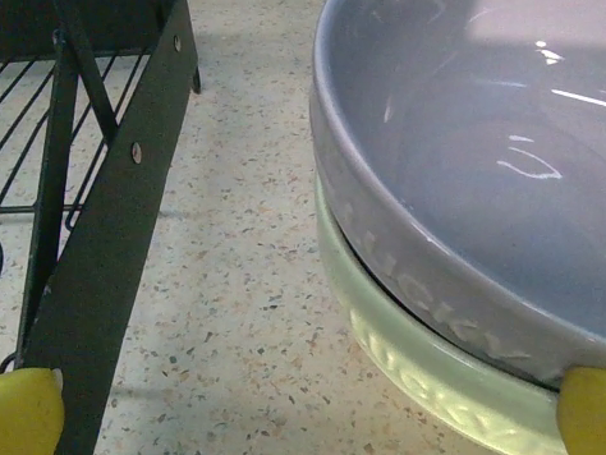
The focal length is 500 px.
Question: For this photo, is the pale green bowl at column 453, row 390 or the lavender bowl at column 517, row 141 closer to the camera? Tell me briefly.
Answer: The pale green bowl, by the look of it.

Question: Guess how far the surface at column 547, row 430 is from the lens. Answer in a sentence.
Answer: The depth is 4.0 in.

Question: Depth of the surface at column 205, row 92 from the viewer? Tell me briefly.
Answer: 12.7 in, roughly.

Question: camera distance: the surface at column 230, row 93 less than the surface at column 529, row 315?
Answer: no

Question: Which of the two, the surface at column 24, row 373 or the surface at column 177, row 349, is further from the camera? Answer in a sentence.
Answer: The surface at column 177, row 349 is further away.

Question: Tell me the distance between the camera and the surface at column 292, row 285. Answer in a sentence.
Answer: That's 8.3 in.

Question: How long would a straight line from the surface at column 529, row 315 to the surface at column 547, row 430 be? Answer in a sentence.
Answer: They're about 1.3 in apart.

